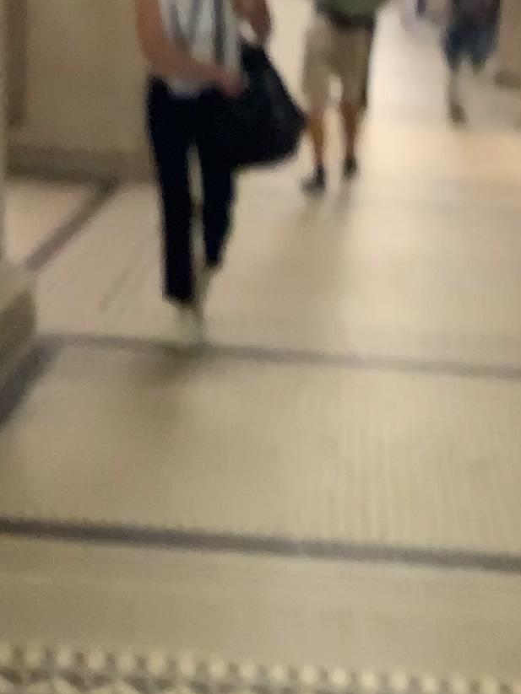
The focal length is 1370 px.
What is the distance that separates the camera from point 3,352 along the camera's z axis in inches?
178

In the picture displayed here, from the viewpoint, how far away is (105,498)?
3647 mm

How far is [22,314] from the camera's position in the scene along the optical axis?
4.68 m

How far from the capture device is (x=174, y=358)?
4824mm

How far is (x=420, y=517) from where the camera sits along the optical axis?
11.9ft

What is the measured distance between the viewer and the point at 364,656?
2.91 metres

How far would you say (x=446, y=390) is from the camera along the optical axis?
458cm

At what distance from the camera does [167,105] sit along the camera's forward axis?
4.95 metres

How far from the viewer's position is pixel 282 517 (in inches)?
141
